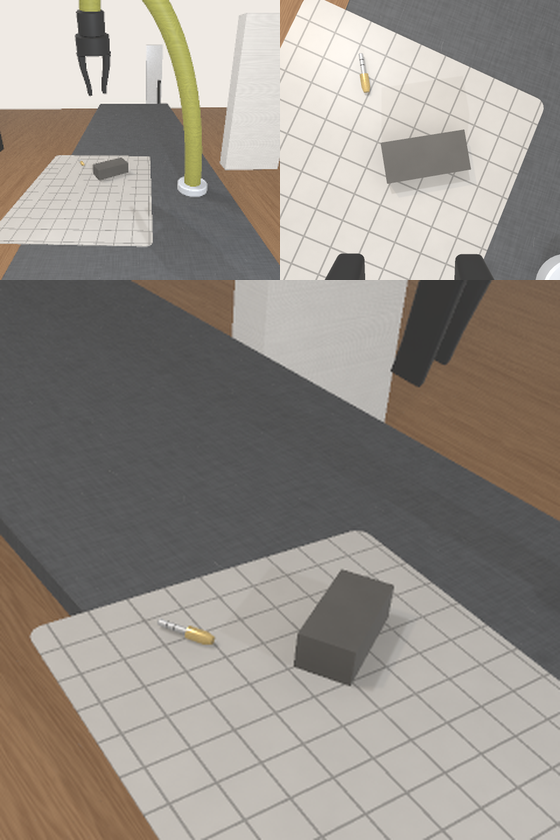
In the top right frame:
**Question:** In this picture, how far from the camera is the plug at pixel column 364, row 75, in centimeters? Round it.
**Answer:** 37 cm

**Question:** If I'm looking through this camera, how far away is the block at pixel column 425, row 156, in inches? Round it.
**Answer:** 14 in

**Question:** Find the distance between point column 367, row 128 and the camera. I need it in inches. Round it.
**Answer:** 15 in

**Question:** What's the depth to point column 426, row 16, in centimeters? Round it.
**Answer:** 40 cm

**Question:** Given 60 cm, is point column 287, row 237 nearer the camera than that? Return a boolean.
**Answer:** true

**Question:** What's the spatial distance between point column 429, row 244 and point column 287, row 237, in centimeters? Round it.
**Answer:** 19 cm

